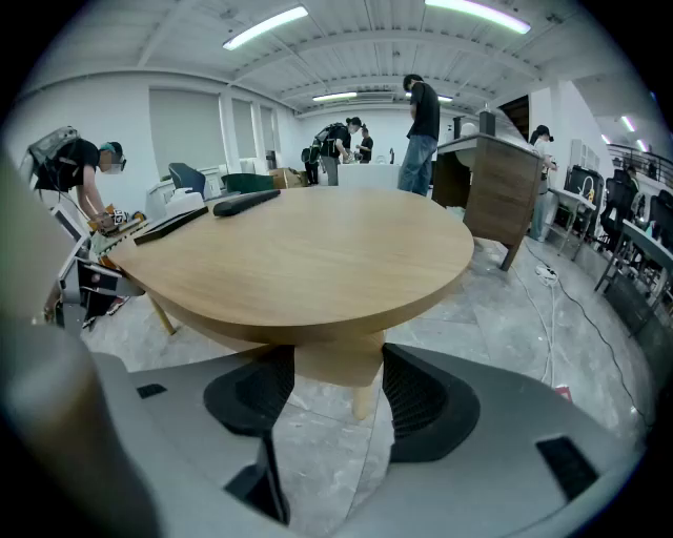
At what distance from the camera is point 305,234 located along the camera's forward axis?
0.440ft

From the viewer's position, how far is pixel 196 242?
146mm

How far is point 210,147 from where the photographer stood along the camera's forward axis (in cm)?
216.1

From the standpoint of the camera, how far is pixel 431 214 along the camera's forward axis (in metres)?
0.180

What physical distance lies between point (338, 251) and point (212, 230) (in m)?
0.179

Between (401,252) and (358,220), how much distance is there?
0.074m

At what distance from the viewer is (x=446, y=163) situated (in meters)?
1.048

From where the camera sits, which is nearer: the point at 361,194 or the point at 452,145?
the point at 361,194

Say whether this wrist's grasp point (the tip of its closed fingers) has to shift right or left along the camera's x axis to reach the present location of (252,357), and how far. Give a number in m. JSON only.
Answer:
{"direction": "left", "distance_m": 0.034}

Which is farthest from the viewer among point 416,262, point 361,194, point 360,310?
point 361,194

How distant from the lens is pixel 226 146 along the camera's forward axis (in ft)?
8.072

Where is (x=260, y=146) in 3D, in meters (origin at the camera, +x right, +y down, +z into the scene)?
(-1.915, -3.148, 3.291)

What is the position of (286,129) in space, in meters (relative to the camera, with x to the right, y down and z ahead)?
(-1.476, -4.291, 3.879)

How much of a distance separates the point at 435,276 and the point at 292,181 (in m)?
4.474

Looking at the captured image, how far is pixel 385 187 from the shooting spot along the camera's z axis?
1681 millimetres

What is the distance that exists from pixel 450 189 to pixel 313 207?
61.67 inches

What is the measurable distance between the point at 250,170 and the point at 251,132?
99.0cm

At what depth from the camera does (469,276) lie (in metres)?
0.747

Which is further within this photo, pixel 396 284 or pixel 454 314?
pixel 454 314

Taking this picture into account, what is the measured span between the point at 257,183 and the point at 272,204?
3.049m

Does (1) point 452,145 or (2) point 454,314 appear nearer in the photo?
(2) point 454,314

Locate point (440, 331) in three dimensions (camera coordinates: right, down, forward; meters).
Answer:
(0.398, 0.240, 0.505)

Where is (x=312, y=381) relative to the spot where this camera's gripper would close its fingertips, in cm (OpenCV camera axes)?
(-5.5, 28.2, 29.5)

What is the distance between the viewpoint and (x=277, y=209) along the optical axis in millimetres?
229

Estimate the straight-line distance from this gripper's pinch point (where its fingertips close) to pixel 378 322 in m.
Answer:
0.057

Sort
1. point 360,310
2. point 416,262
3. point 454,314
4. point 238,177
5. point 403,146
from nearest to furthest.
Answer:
point 360,310
point 416,262
point 454,314
point 238,177
point 403,146

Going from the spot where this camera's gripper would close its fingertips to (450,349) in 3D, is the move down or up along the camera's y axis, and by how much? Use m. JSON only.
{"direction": "down", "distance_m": 0.230}
